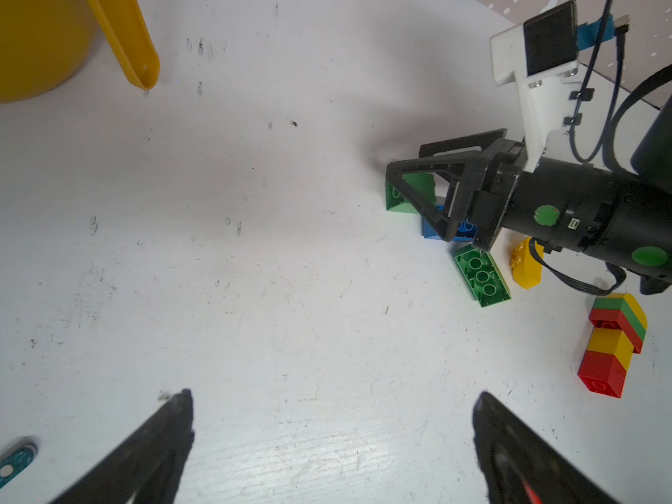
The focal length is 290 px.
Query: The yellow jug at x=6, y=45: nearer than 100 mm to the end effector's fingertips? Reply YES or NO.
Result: NO
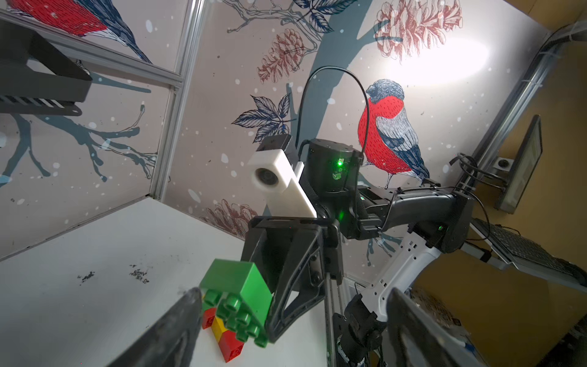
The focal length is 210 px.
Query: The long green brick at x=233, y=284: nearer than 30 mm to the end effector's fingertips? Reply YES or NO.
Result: NO
